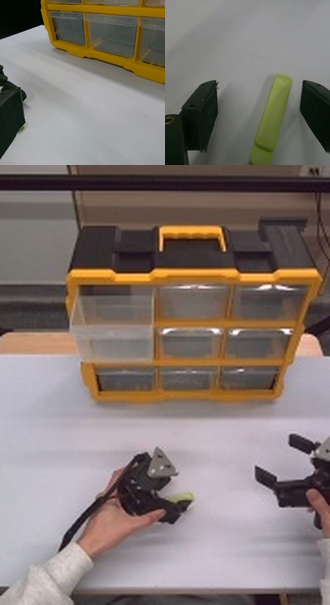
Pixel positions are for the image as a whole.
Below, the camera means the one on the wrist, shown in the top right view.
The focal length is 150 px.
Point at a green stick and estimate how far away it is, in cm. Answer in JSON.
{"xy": [273, 117], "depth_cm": 10.0}
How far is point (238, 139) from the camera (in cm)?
10.2
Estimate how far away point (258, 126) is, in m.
0.106
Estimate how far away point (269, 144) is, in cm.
9.2
